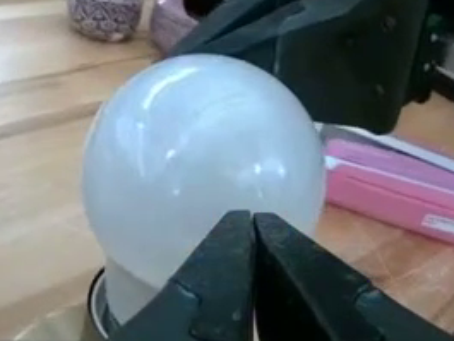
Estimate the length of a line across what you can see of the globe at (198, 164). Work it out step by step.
Actual size ≈ 5.8 cm
Endpoints: (88, 218), (307, 113)
Apparent size = √((307 - 88)² + (218 - 113)²) = 243 px
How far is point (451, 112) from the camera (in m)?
0.523
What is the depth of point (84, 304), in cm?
25.0
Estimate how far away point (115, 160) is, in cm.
12.3
